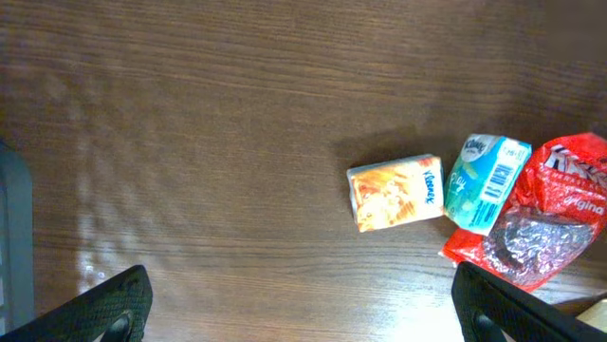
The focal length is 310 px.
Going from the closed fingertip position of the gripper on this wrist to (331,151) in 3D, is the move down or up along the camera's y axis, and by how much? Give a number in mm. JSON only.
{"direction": "up", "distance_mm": 52}

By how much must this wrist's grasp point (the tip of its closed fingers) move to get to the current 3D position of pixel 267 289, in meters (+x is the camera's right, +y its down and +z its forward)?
(-0.035, 0.082, 0.208)

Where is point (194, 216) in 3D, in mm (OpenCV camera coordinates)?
(-103, 41, 287)

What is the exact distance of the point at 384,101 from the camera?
0.882 feet

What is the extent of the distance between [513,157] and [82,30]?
1.173ft

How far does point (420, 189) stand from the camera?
0.258m

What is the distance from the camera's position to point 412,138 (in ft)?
0.904

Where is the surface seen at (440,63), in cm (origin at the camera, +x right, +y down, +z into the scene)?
(11.7, -9.3, 26.3)

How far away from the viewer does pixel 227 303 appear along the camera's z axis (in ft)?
1.003

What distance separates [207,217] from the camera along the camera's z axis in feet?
0.944

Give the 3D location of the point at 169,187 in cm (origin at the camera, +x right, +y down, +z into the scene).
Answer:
(-12.4, 1.5, 28.2)

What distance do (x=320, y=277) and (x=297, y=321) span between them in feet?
0.176

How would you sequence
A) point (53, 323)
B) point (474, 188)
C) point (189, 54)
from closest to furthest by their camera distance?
1. point (53, 323)
2. point (474, 188)
3. point (189, 54)

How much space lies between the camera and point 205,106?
26.8cm

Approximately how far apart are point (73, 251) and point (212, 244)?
5.32 inches

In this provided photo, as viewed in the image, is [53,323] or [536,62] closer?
[53,323]

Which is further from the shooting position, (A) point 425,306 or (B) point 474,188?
(A) point 425,306

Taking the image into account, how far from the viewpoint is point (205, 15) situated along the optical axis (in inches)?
9.99

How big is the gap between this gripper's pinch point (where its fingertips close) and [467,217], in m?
0.194

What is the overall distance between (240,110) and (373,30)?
0.131 meters

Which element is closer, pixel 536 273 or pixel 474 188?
pixel 474 188

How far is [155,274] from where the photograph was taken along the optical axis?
299 millimetres

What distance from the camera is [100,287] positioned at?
0.076 meters

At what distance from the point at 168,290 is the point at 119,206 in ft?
0.309

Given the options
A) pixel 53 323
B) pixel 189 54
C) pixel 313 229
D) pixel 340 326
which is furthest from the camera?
pixel 340 326

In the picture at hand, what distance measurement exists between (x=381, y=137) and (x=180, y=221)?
0.201 meters

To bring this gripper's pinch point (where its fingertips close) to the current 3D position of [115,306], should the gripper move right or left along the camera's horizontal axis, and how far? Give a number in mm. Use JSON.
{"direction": "left", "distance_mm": 47}
